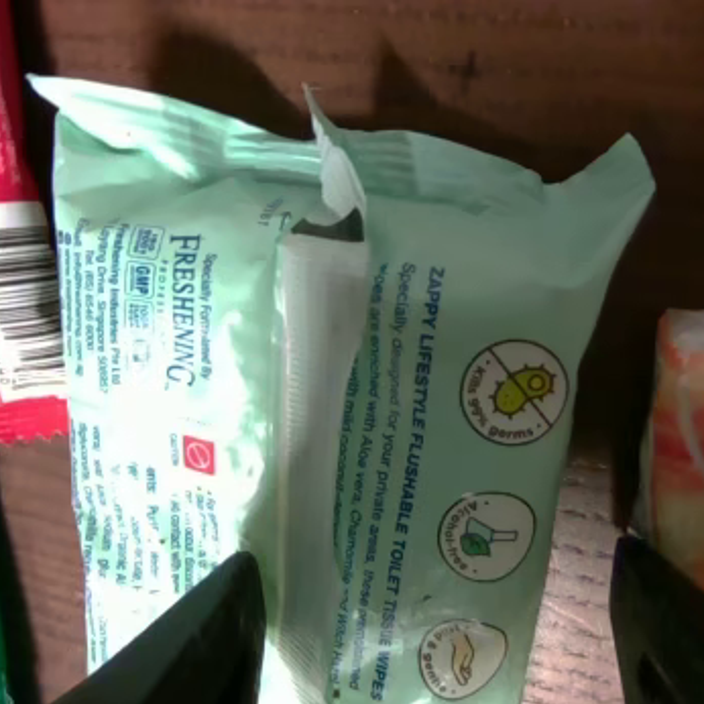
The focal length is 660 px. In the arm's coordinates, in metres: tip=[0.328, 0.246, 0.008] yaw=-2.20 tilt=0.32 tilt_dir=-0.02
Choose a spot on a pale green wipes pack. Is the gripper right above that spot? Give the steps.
Pale green wipes pack: at (403, 572)
Going straight down, the gripper lands at: (421, 605)
Gap right in the picture ≈ 0.000 m
Gap up in the picture ≈ 0.011 m
Picture right, in the arm's axes = (cos(yaw), sin(yaw)) = (cos(-2.20), sin(-2.20)) = (-0.589, -0.808)
Picture up, in the arm's axes = (-sin(yaw), cos(yaw)) = (0.808, -0.589)
Move = gap right × picture right + gap up × picture up = 0.000 × (-0.589, -0.808) + 0.011 × (0.808, -0.589) = (0.009, -0.006) m
Target = tip + move = (0.328, 0.246) + (0.009, -0.006) = (0.337, 0.240) m
Distance to move = √(0.009² + (-0.006)²) = 0.011 m
Lined up (within 0.02 m)? 0.011 < 0.02, so yes
